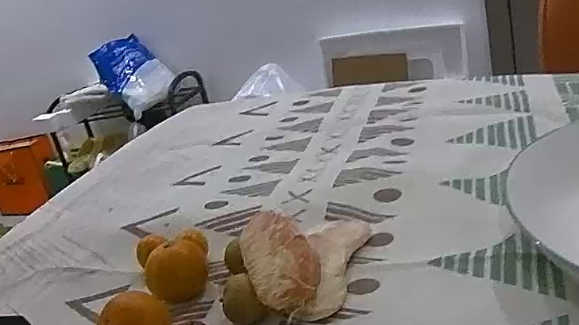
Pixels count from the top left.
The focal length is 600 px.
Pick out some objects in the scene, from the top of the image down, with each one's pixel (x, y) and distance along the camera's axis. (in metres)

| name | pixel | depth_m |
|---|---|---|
| blue plastic bag | [126, 66] | 1.909 |
| raw chicken piece | [334, 242] | 0.345 |
| raw chicken piece | [283, 267] | 0.297 |
| orange fruit | [176, 271] | 0.333 |

